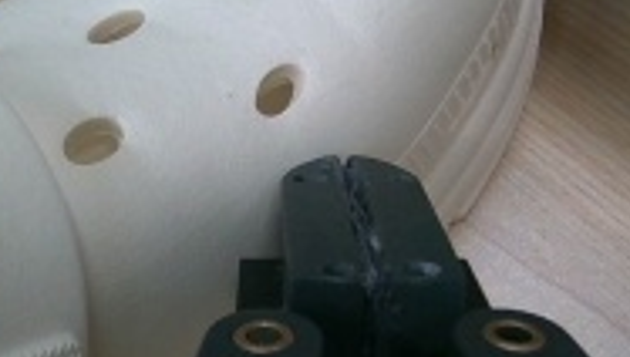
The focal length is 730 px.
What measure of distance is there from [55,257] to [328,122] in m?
0.046

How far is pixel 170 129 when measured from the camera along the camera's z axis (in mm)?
94

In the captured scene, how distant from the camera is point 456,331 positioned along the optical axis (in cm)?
7.4

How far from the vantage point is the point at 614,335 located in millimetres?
143

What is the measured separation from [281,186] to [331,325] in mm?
24

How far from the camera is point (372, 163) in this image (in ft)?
0.337

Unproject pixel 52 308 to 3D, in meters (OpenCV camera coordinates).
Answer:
(-0.027, 0.014, 0.075)

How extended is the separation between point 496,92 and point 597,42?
44 millimetres

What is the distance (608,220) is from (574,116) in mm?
25

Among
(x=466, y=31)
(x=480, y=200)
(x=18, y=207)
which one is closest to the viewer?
(x=18, y=207)

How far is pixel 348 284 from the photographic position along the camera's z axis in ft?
0.256

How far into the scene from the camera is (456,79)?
0.414ft

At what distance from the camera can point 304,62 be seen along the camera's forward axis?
4.23 inches

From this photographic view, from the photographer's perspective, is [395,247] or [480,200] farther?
[480,200]

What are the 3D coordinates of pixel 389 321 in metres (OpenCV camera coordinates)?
(0.008, 0.015, 0.078)

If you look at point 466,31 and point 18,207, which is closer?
point 18,207

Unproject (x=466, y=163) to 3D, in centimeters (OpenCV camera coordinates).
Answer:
(2.9, -0.3, 14.3)

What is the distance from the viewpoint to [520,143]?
16.3cm

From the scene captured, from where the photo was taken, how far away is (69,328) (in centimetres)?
7.7

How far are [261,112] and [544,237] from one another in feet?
0.247

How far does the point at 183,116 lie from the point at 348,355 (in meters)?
0.038

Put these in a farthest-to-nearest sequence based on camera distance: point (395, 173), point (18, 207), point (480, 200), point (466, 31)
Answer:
point (480, 200), point (466, 31), point (395, 173), point (18, 207)
